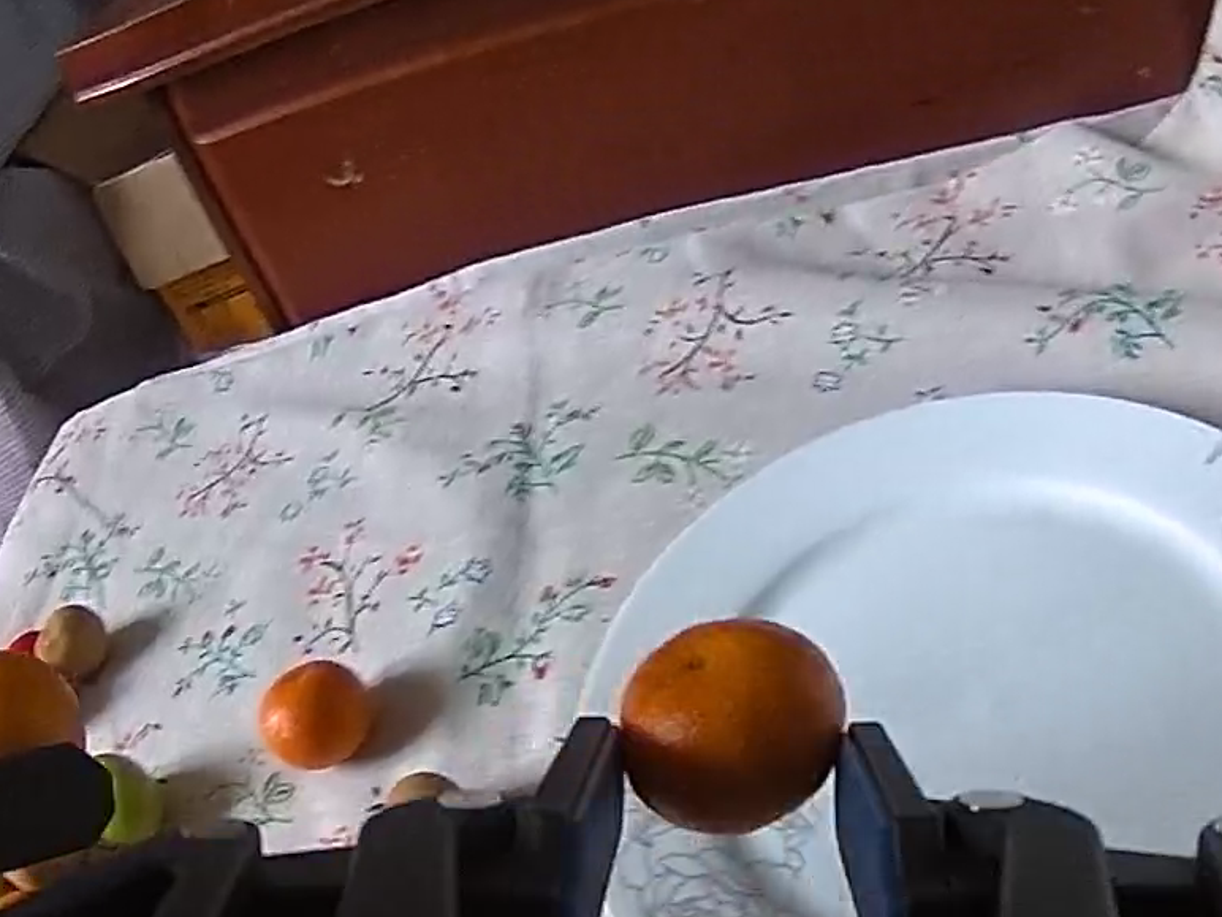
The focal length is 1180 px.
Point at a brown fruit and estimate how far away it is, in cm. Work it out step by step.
Location: (733, 718)
Edges: (732, 621), (732, 833)
Span in the image = 833 - 621 = 212 px
Physical span ≈ 2.6 cm
Depth = focal length · physical span / span in the image = 1180 · 2.6 / 212 = 14.5 cm
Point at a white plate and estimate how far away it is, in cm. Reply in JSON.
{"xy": [1085, 604], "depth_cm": 29.2}
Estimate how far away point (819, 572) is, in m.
0.323
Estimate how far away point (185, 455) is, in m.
0.469
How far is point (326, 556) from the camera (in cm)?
39.8
